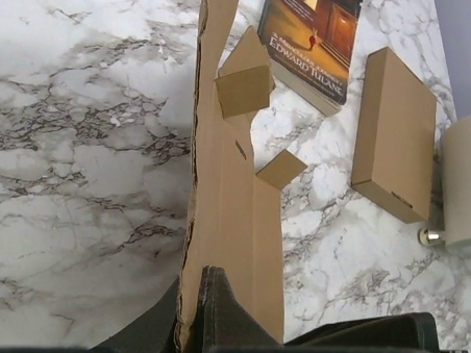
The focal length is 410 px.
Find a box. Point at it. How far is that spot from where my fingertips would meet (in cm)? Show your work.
Where the fingertips would meet: at (201, 276), depth ≈ 14.9 cm
Box: at (392, 167), depth ≈ 51.0 cm
Forward = object depth − fingertip depth = 51.0 − 14.9 = 36.1 cm
Right of the fingertips ≈ 22.1 cm
Down from the fingertips ≈ -9.1 cm
Total distance = √(forward² + right² + down²) = √(36.1² + 22.1² + (-9.1)²) = 43.3 cm
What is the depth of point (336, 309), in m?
0.463
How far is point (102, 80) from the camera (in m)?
0.328
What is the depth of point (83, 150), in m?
0.312
